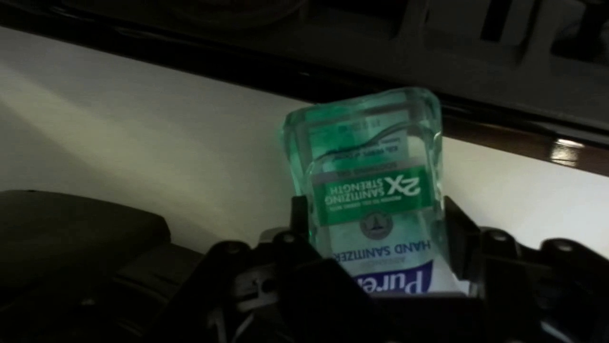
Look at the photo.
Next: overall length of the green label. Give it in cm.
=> 4.8 cm.
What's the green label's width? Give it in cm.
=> 1.5 cm.
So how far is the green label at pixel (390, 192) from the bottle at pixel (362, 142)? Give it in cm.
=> 2.4 cm.
